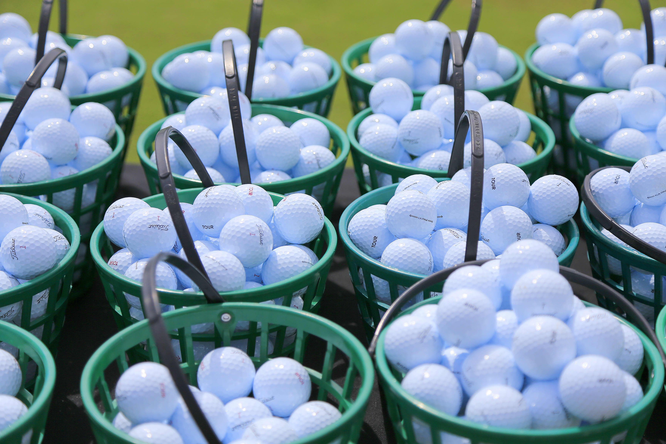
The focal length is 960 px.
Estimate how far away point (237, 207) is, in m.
0.79
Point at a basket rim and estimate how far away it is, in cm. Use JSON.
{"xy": [200, 295], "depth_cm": 70.6}
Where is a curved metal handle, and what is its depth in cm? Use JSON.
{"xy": [171, 188], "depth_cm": 69.7}
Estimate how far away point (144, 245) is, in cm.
75.9
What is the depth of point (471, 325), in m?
0.65
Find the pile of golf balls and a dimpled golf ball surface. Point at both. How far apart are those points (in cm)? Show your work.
Pile of golf balls: at (515, 349), depth ≈ 64.6 cm
Dimpled golf ball surface: at (593, 388), depth ≈ 61.4 cm
Offset in the image plane ≈ 4.8 cm
Depth offset = 64.6 − 61.4 = 3.2 cm
Straight-line distance = √(offset in the image plane² + depth offset²) = √(4.8² + 3.2²) = 5.8 cm
